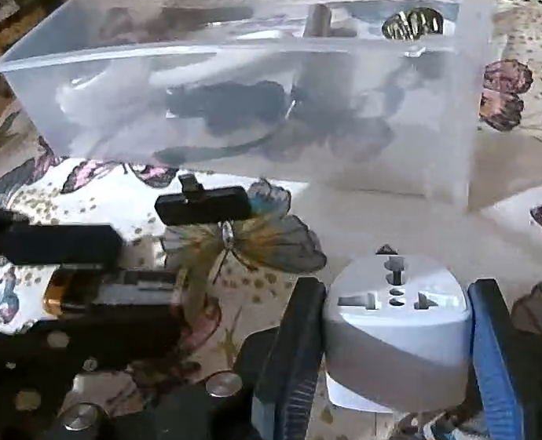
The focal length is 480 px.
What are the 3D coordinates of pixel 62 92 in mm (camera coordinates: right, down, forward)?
(-112, -62, 231)

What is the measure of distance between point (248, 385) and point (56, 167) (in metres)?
0.246

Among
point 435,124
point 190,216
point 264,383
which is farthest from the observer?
point 190,216

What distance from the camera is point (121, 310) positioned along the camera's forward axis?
16.7 cm

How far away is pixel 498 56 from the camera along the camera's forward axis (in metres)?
0.233

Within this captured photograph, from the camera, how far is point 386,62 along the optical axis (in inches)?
5.58

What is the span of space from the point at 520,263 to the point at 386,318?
8.5cm

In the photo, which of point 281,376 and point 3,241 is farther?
point 3,241

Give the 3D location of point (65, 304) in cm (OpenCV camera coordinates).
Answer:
(-8.6, 3.5, 18.6)

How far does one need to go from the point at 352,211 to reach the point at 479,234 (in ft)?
0.171

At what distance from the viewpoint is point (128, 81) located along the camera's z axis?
0.202m

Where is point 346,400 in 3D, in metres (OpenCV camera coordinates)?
(0.017, 0.046, 0.117)

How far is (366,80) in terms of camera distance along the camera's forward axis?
15.1 cm

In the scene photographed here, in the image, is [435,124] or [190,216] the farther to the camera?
[190,216]

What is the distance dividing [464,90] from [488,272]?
6.6 centimetres

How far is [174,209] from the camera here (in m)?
0.215

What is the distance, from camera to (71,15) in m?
0.282

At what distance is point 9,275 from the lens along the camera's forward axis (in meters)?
0.236

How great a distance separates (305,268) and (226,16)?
24.5cm

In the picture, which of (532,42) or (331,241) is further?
(532,42)

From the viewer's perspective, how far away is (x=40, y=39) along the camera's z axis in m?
0.264

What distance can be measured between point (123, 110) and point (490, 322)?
0.624 ft

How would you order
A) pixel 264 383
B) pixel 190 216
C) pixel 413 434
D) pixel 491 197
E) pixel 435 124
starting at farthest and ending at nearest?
1. pixel 190 216
2. pixel 491 197
3. pixel 435 124
4. pixel 413 434
5. pixel 264 383
